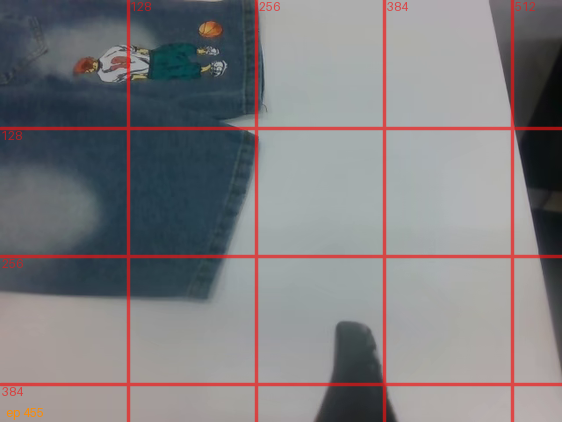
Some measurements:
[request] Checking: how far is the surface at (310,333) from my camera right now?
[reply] 42.2 centimetres
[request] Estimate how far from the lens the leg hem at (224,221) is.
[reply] 47.5 centimetres
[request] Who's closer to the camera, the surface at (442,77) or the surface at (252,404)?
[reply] the surface at (252,404)
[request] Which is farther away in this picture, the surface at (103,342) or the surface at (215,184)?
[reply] the surface at (215,184)
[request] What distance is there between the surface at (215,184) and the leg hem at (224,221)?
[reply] 4.0 centimetres
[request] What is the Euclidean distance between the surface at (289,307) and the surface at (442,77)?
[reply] 30.5 centimetres
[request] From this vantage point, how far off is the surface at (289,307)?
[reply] 43.4 centimetres
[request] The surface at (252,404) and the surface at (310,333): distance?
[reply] 6.9 centimetres
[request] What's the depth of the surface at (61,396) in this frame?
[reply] 40.3 centimetres
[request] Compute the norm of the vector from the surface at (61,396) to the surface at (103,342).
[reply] 4.8 centimetres
